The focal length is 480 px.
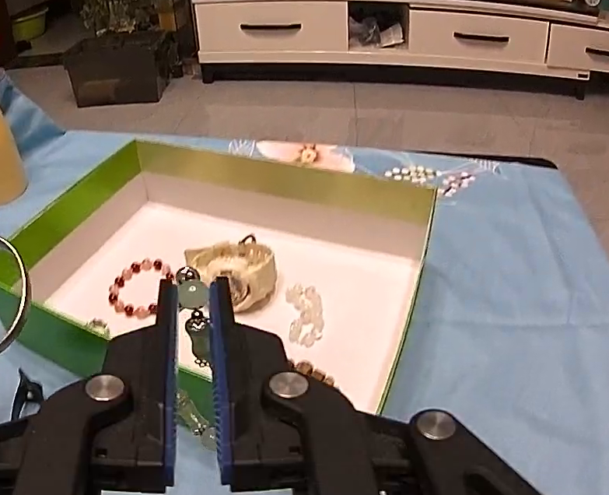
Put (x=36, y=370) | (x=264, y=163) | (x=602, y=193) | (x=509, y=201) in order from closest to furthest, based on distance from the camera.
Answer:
(x=36, y=370) < (x=264, y=163) < (x=509, y=201) < (x=602, y=193)

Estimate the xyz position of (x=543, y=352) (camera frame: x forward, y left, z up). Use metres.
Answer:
(0.321, -0.181, -0.083)

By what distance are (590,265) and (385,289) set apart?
0.206 metres

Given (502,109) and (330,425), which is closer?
(330,425)

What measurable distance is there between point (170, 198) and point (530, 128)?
1548 mm

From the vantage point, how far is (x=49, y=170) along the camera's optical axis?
51.3 centimetres

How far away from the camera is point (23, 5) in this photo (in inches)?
99.90

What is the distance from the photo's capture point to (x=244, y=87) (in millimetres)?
1837

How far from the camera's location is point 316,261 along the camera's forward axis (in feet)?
1.307

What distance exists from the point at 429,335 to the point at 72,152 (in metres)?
0.468

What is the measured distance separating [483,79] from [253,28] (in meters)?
0.970

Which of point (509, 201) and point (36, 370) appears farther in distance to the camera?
point (509, 201)

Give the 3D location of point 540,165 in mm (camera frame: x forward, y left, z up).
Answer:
(523, -290, 85)

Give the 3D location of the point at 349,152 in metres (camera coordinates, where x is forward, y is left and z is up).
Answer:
(0.538, -0.053, 0.105)

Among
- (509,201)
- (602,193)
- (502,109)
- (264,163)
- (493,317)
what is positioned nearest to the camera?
(493,317)

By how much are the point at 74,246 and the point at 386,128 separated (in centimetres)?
135.7

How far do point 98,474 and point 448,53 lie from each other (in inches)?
75.22

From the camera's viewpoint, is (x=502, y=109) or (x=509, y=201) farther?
(x=502, y=109)

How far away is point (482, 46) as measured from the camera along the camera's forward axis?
1675 mm

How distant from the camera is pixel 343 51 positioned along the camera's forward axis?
1738 millimetres

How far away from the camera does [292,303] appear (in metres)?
0.362

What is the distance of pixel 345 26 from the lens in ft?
5.471

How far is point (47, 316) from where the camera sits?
25.6cm
